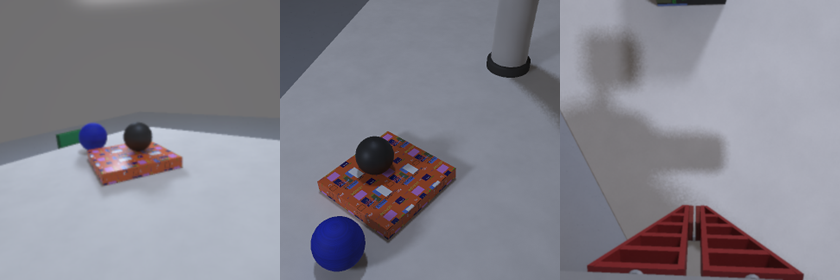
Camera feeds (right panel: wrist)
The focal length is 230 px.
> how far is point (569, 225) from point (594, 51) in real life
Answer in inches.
~43.1 inches
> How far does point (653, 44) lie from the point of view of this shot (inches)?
Close to 7.7 inches.
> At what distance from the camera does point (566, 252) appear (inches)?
41.6 inches.
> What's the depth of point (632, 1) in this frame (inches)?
7.5 inches or so.
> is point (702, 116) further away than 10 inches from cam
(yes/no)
No.
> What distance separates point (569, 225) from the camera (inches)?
The depth is 40.7 inches.
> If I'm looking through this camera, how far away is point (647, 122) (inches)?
About 8.2 inches from the camera.
